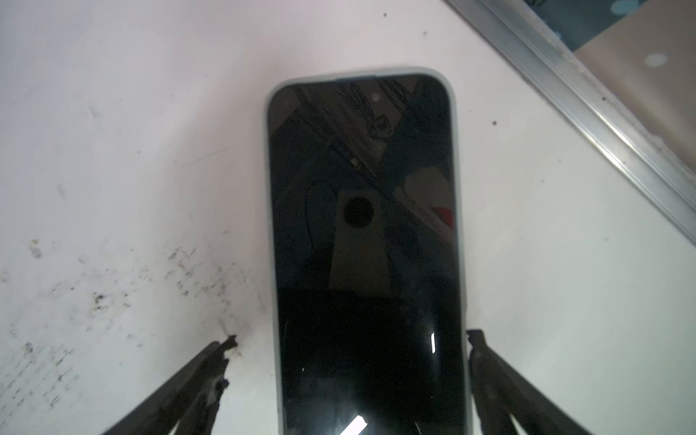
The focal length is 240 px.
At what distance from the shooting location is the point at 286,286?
0.104m

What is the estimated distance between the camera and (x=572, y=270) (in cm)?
10.3

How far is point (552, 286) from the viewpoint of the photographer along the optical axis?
103 mm

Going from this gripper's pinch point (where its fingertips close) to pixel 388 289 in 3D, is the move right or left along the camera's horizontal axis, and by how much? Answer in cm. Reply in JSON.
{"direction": "right", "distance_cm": 1.8}

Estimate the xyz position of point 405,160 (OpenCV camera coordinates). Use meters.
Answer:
(0.025, -0.021, 0.102)

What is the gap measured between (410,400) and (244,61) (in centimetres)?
15.1

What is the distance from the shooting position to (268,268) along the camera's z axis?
0.105m

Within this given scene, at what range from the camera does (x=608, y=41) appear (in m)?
0.131

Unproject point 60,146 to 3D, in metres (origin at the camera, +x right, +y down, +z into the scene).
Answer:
(-0.124, -0.027, 0.106)

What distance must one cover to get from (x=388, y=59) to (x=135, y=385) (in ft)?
0.560

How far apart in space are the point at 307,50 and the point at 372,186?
0.202ft

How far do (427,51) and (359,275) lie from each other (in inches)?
3.69

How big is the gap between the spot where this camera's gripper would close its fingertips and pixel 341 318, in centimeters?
1.2

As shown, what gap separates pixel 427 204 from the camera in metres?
0.102

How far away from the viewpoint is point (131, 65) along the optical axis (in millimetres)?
106

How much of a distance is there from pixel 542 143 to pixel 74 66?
0.204 meters

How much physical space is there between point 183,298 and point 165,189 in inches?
1.75

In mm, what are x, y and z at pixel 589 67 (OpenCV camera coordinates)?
(146, -83, 147)

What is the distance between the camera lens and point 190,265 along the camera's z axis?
10.5cm

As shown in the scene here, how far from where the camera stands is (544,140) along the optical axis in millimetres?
104

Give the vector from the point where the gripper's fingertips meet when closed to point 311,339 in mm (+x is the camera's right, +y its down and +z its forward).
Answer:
(-14, -1, 8)

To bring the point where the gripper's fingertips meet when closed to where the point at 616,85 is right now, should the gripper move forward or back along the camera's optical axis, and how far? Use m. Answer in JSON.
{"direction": "forward", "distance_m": 0.049}
